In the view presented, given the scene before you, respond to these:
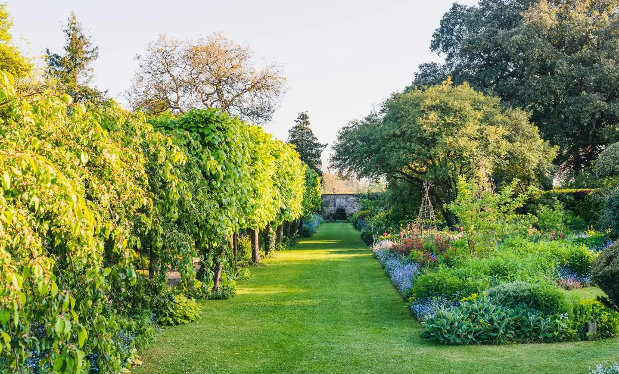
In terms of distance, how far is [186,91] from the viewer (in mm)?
29422

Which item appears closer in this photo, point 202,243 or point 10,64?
point 202,243

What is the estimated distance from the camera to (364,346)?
609 centimetres

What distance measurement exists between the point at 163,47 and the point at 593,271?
1144 inches

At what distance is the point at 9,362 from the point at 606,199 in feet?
53.6

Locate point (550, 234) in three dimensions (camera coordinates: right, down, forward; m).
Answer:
(7.13, 1.40, 13.79)

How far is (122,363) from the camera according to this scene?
488 cm

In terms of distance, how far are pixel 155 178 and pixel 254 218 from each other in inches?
195

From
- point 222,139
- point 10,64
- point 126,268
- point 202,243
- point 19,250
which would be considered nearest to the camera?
point 19,250

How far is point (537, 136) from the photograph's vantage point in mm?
21250

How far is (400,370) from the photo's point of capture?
5.23 meters

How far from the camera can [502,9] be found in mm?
27078

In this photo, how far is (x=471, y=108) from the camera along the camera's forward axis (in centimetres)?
1992

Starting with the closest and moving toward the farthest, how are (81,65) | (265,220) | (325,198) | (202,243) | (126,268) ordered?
(126,268)
(202,243)
(265,220)
(81,65)
(325,198)

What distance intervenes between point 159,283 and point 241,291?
4824mm

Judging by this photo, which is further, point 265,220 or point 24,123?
point 265,220

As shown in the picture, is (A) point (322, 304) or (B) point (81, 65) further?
(B) point (81, 65)

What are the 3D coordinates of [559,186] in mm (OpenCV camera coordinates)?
(14678, -9, 27359)

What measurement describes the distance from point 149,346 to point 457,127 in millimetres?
16287

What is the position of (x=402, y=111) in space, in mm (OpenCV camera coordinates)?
(4021, -3254, 20172)

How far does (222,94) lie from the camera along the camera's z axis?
30.1 m

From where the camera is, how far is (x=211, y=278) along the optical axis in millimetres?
6160

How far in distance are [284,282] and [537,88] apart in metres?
19.3
